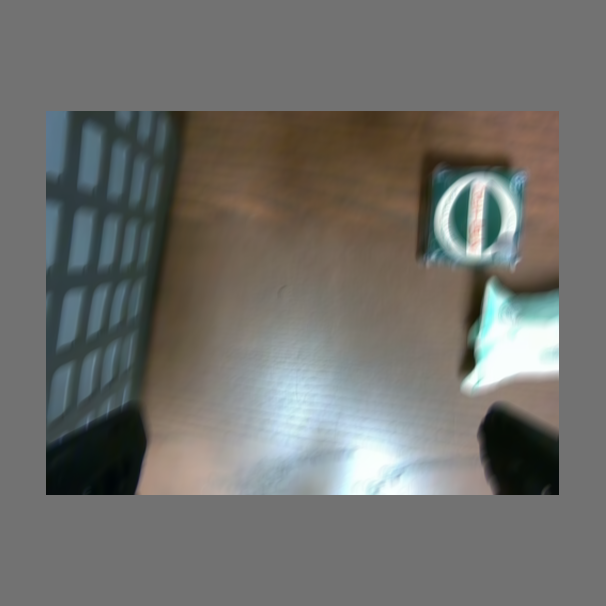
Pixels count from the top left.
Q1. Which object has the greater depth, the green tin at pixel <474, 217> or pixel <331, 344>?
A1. Pixel <331, 344> is more distant.

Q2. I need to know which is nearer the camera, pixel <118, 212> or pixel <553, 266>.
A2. It's pixel <118, 212>.

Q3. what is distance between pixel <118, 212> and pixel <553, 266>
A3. Just about 29.5 centimetres.

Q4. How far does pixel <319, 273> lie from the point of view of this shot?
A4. About 26.8 centimetres from the camera.

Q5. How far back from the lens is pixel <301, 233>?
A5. Somewhere near 26.6 centimetres.

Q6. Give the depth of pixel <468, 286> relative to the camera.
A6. Somewhere near 25.9 centimetres.

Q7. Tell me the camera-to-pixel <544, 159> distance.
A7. Pixel <544, 159> sits about 24.6 centimetres away.

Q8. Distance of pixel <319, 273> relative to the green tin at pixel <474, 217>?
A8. About 11.5 centimetres.

